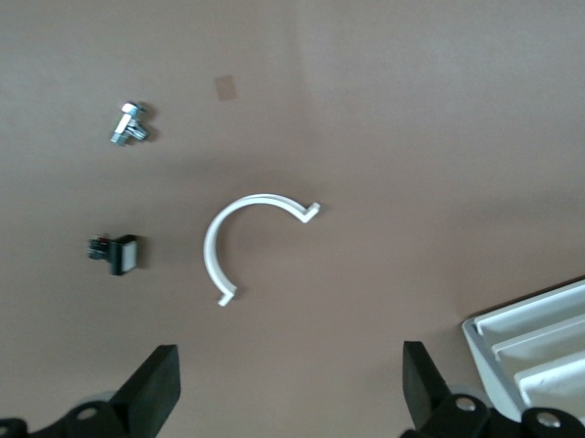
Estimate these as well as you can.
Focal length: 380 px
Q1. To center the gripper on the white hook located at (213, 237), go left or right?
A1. left

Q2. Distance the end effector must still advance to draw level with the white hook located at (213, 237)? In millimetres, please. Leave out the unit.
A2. 354

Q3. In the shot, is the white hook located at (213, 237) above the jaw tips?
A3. yes

